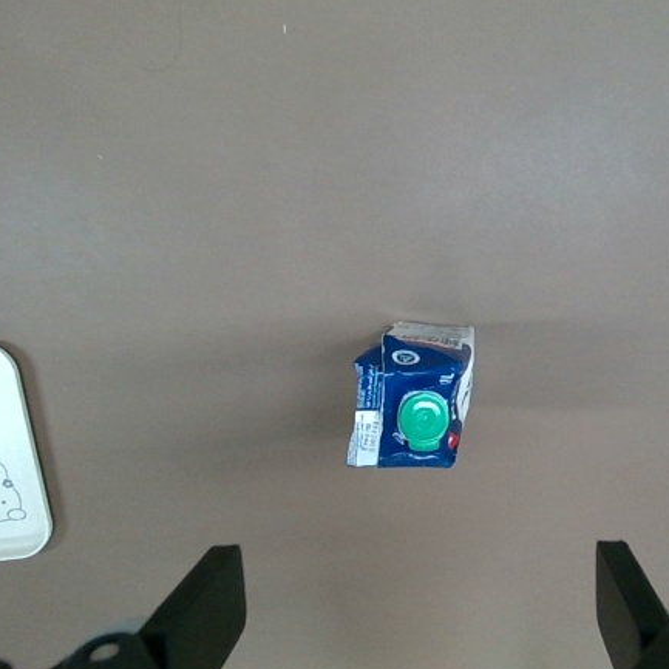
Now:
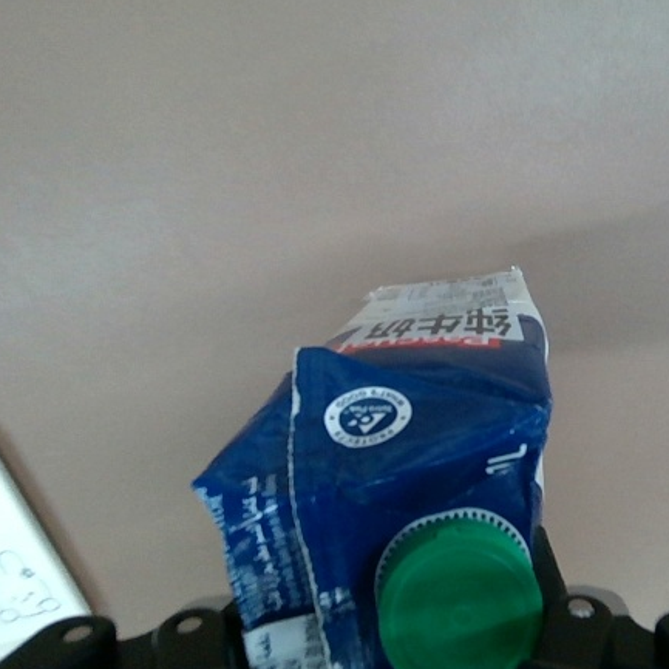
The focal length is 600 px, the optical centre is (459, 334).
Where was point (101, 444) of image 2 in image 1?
[116, 384]
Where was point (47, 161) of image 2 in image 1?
[148, 179]
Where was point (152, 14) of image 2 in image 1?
[253, 110]
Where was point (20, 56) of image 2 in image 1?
[155, 111]
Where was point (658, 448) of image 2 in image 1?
[516, 461]
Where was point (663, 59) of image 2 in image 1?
[560, 217]
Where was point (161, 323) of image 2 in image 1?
[193, 306]
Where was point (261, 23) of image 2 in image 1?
[323, 134]
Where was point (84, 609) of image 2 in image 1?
[53, 516]
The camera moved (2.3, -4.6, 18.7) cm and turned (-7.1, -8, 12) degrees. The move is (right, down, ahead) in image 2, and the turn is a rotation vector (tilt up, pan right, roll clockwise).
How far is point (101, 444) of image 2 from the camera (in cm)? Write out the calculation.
In image 1: (116, 384)
Lens distortion: small
Corrected for the turn = (116, 384) rotated by (7.1, 8, -12) degrees = (230, 366)
Parallax in x = 230 - 101 = 129 px
Pixels from centre = 230 - 459 = -229 px
Depth = (focal length * move right - pixels from centre * move ahead) / parallax = (600 * 2.3 - (-229) * 18.7) / 129 = (1380 - (-4282.3)) / 129 = 5662.3 / 129 = 43.9 cm
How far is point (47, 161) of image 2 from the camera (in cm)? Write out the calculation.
In image 1: (148, 179)
Lens distortion: small
Corrected for the turn = (148, 179) rotated by (7.1, 8, -12) degrees = (208, 169)
Parallax in x = 208 - 47 = 161 px
Pixels from centre = 208 - 459 = -251 px
Depth = (focal length * move right - pixels from centre * move ahead) / parallax = (600 * 2.3 - (-251) * 18.7) / 161 = (1380 - (-4693.7)) / 161 = 6073.7 / 161 = 37.7 cm
